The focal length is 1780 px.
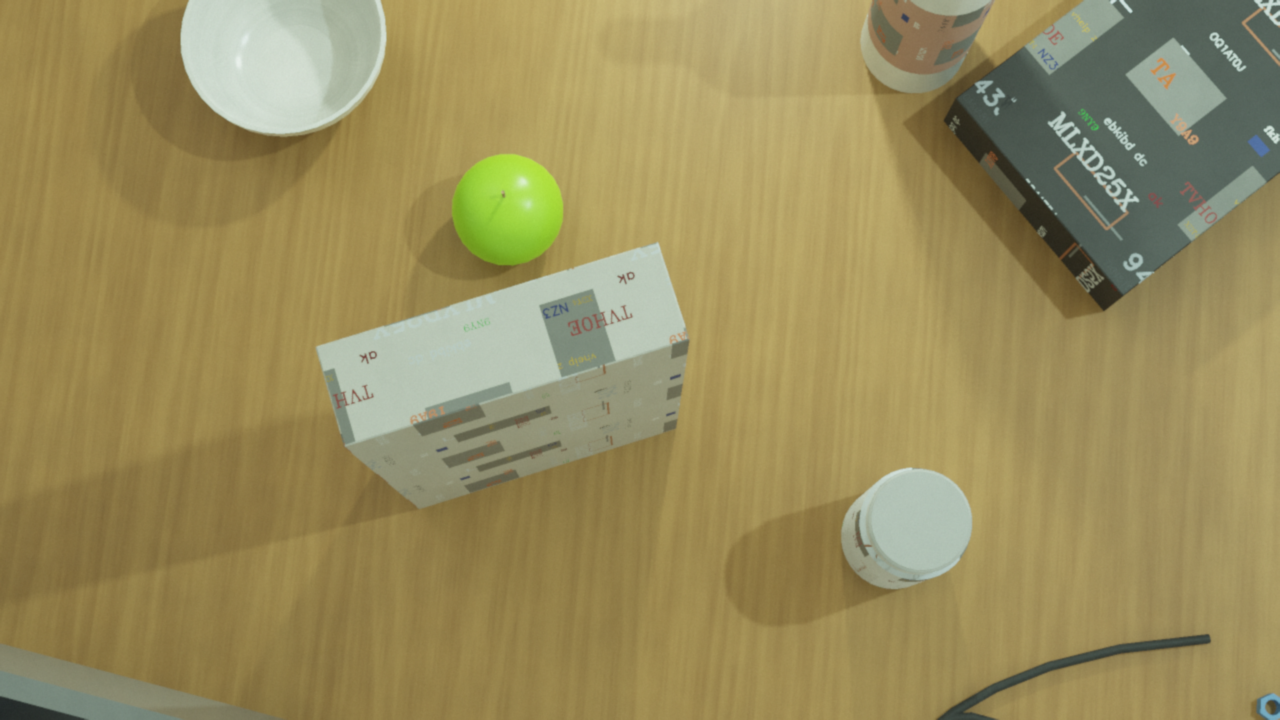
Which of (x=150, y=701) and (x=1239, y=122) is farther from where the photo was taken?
(x=1239, y=122)

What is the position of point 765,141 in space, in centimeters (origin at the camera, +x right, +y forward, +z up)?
(9.0, 127.1, 15.6)

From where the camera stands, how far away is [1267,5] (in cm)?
123.7

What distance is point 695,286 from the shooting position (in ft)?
4.11

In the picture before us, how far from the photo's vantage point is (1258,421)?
1.24 metres

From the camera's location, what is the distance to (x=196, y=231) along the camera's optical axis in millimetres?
1259

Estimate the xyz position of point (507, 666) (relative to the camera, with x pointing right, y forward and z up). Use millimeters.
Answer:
(-90, 1204, -207)

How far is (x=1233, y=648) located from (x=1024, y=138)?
0.37 meters

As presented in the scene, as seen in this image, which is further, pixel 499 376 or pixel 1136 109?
pixel 1136 109

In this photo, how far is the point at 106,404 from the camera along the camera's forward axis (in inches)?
48.66

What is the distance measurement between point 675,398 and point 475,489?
0.19 m

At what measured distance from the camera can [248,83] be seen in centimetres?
127.2

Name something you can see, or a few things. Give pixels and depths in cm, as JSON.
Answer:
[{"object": "bowl", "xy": [283, 60], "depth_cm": 127.7}, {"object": "box", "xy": [513, 378], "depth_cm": 91.4}]

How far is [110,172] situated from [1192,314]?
77.1 centimetres

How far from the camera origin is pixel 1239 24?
1.23 metres

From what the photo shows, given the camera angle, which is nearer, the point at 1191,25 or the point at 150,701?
the point at 150,701

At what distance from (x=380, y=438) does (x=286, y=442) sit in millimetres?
334

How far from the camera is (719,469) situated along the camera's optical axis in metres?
1.23
